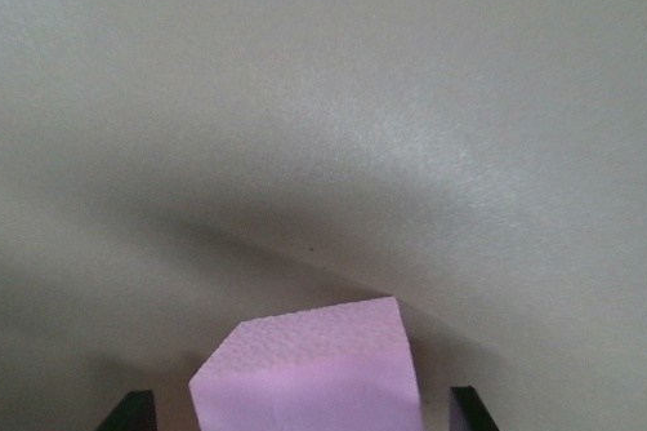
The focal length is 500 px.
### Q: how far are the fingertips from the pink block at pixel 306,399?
3.4 cm

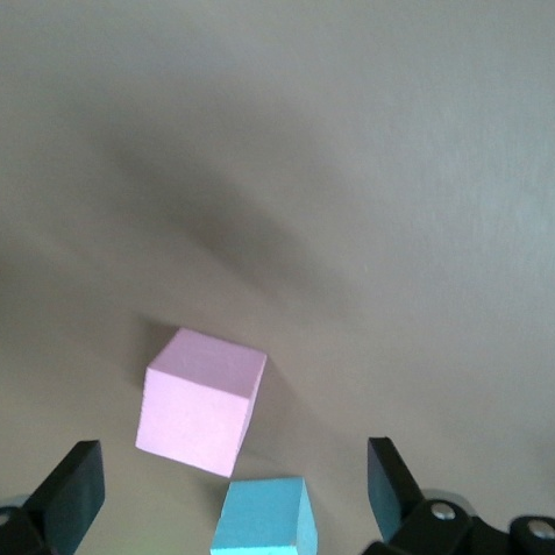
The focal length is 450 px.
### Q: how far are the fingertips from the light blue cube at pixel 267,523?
17.2 cm

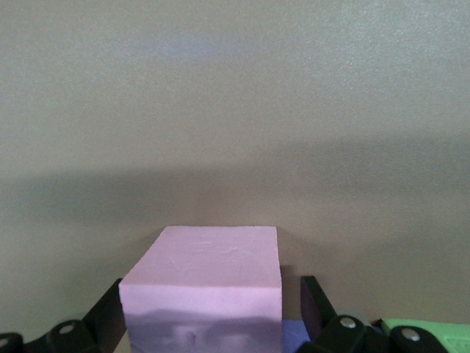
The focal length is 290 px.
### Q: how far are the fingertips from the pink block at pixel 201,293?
5.5 cm

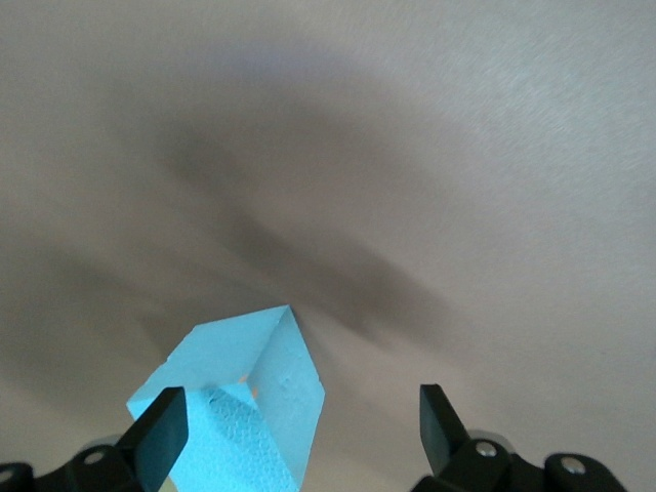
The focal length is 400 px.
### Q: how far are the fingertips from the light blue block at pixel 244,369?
2.7 cm

